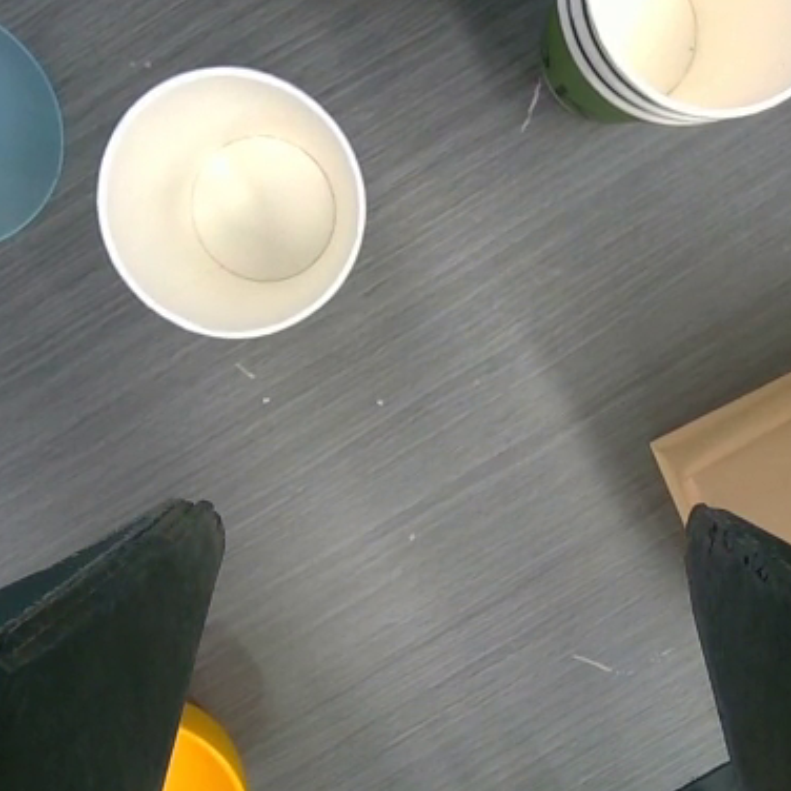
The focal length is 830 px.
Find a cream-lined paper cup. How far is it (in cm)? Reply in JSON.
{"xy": [234, 194], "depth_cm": 35.3}
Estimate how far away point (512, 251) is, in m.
0.40
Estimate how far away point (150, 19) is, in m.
0.36
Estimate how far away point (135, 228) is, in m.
0.29
